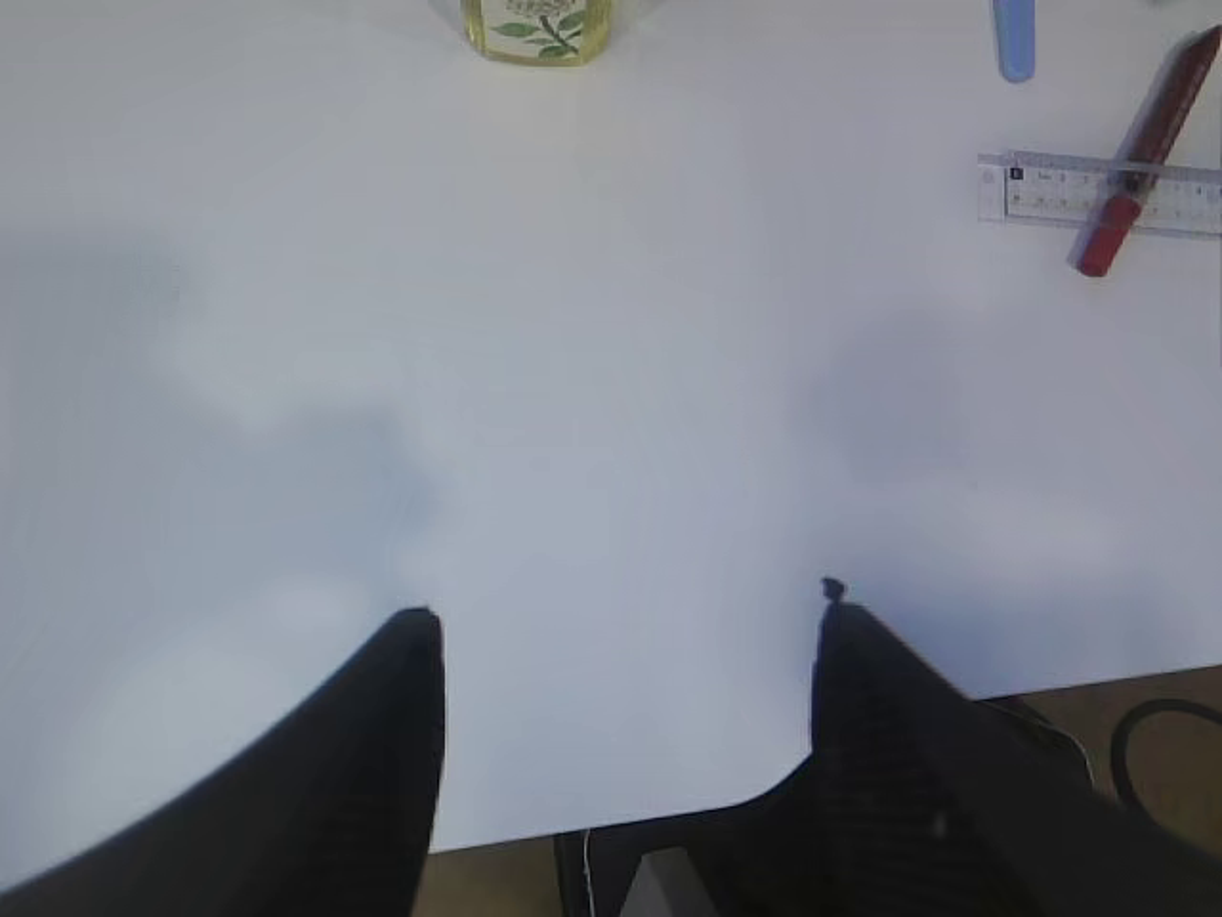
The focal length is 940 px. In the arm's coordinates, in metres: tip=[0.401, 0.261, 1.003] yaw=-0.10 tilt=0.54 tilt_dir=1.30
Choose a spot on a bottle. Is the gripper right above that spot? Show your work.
Bottle: pixel (545, 33)
Going straight down, the gripper lands at: (556, 616)
Error right in the image: about -0.010 m
Error up in the image: about 0.225 m
Image right, in the arm's axes = (cos(yaw), sin(yaw)) = (cos(-0.10), sin(-0.10)) = (0.995, -0.100)
Image up, in the arm's axes = (-sin(yaw), cos(yaw)) = (0.100, 0.995)
Move = error right * image right + error up * image up = -0.010 * (0.995, -0.100) + 0.225 * (0.100, 0.995) = (0.013, 0.225) m
New position = tip + move = (0.401, 0.261) + (0.013, 0.225) = (0.414, 0.486) m
Length of the move = sqrt(0.013^2 + 0.225^2) = 0.225 m
Lined up (within 0.02 m)? 0.225 >= 0.02, so no
